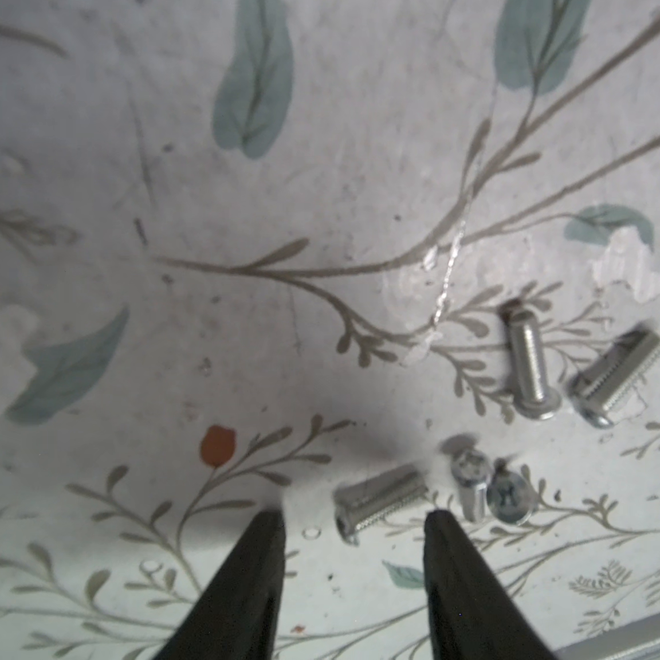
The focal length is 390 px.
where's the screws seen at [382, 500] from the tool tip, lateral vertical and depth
Right: 0.2 inches, up: 0.2 inches, forward: 0.2 inches.
